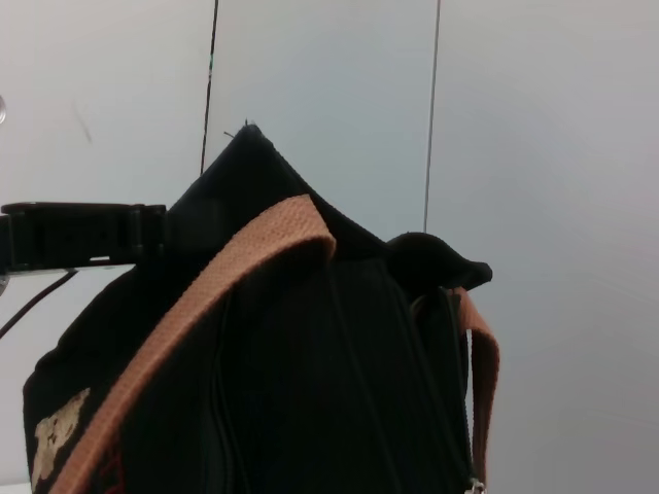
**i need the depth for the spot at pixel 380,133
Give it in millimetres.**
610 mm.

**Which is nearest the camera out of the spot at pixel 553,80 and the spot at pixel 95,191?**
The spot at pixel 553,80 is closer.

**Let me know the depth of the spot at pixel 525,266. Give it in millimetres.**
506 mm.

